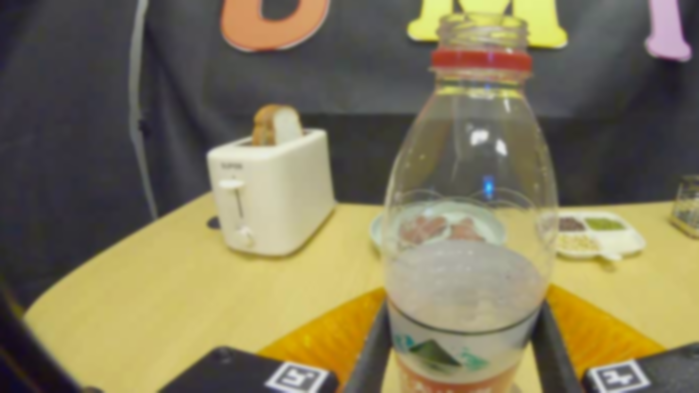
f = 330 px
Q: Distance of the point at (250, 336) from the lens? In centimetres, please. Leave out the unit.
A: 29.8
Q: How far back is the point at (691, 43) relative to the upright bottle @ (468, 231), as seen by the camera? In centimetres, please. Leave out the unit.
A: 30.3
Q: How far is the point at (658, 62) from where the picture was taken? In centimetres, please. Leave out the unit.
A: 45.1
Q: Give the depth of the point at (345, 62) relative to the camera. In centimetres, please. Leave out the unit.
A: 66.1
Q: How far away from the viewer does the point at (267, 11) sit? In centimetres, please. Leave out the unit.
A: 66.3
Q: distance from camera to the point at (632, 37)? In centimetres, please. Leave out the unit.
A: 45.4
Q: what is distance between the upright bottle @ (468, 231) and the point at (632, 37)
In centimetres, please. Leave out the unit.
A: 80.5
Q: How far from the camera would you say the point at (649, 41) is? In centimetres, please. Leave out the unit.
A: 43.9
